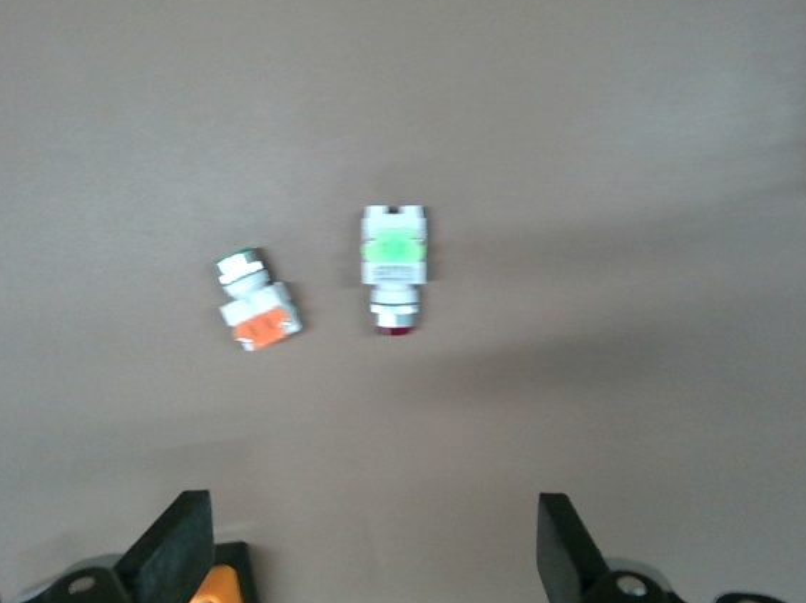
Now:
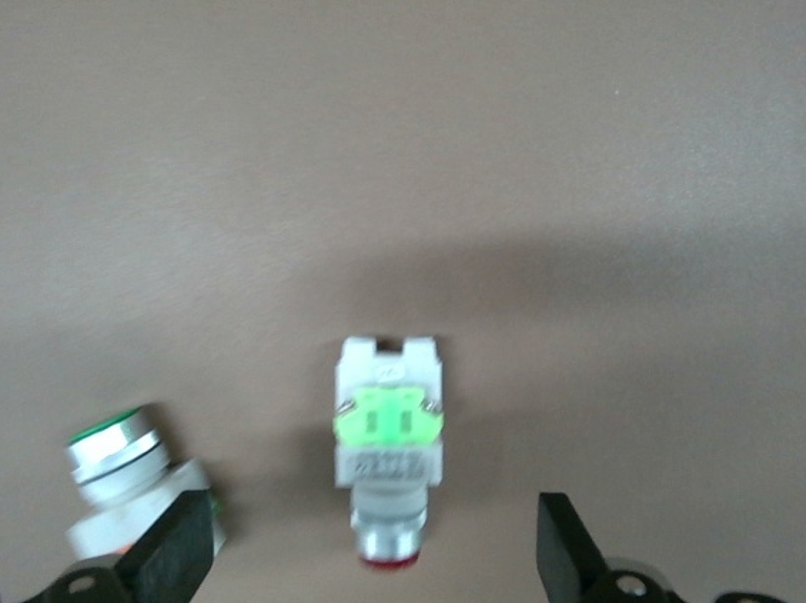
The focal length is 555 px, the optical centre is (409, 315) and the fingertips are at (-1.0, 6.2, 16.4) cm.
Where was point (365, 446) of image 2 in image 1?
[380, 262]
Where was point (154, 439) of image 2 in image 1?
[261, 266]
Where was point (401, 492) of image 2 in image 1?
[401, 289]
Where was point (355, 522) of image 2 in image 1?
[374, 306]
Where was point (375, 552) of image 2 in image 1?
[386, 324]
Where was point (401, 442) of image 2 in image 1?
[400, 260]
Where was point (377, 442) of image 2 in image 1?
[386, 259]
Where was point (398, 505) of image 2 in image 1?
[400, 296]
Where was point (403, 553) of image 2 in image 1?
[402, 325]
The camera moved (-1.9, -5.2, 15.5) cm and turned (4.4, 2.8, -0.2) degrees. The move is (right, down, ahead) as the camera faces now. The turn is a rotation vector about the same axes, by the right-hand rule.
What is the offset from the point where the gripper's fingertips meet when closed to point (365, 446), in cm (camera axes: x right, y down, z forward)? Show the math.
Same point in image 1: (380, 262)
Lens distortion: small
Corrected for the turn = (380, 262) rotated by (-4.4, -2.8, 0.2) degrees = (353, 305)
Disparity in y = 305 − 446 = -141 px
Pixels from centre = 305 − 315 = -10 px
Depth = (focal length × move down − pixels from centre × move ahead) / disparity = (555 × (-5.2) − (-10) × 15.5) / (-141) = (-2886 − (-155)) / (-141) = -2731 / (-141) = 19.4 cm
Right of the camera = (x − centre x) × depth / focal length = (365 − 409) × 19.4 / 555 = -1.5 cm
Down from the camera = (y − centre y) × depth / focal length = (446 − 315) × 19.4 / 555 = 4.6 cm
Offset = (right, down, depth) − fingertips = (-1.5, 4.6, 19.4) − (-1.0, 6.2, 16.4) = (-0.5, -1.6, 3.0) cm
Is that point where the fingertips would close? no
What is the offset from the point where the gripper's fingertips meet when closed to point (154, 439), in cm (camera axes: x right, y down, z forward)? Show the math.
Same point in image 1: (261, 266)
Lens distortion: small
Corrected for the turn = (261, 266) rotated by (-4.4, -2.8, 0.2) degrees = (232, 308)
Disparity in y = 308 − 439 = -131 px
Pixels from centre = 308 − 315 = -7 px
Depth = (focal length × move down − pixels from centre × move ahead) / disparity = (555 × (-5.2) − (-7) × 15.5) / (-131) = (-2886 − (-108.5)) / (-131) = -2777.5 / (-131) = 21.2 cm
Right of the camera = (x − centre x) × depth / focal length = (154 − 409) × 21.2 / 555 = -9.7 cm
Down from the camera = (y − centre y) × depth / focal length = (439 − 315) × 21.2 / 555 = 4.7 cm
Offset = (right, down, depth) − fingertips = (-9.7, 4.7, 21.2) − (-1.0, 6.2, 16.4) = (-8.7, -1.5, 4.8) cm
Is that point where the fingertips would close? no
